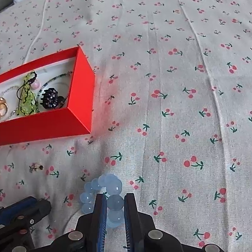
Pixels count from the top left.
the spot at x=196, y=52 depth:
22.5 cm
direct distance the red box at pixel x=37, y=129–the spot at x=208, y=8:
34.5 cm
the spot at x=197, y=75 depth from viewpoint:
20.9 cm
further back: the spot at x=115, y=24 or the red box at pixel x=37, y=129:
the spot at x=115, y=24
